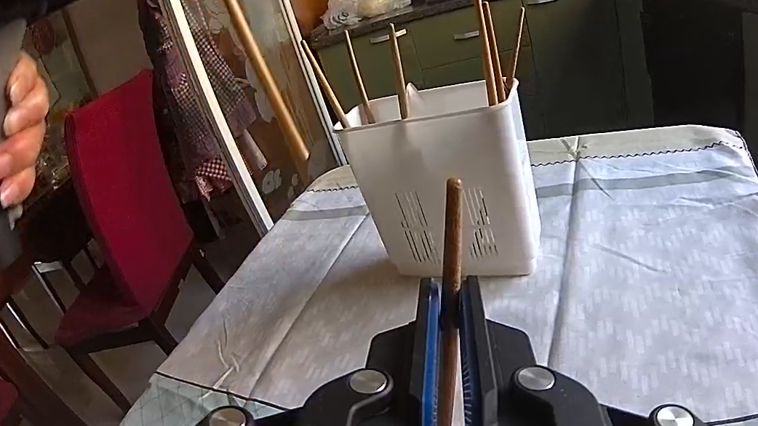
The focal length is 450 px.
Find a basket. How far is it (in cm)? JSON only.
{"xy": [402, 164], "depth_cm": 34.4}
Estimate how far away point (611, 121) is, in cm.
197.0
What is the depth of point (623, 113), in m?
1.948
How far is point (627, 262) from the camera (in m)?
0.353
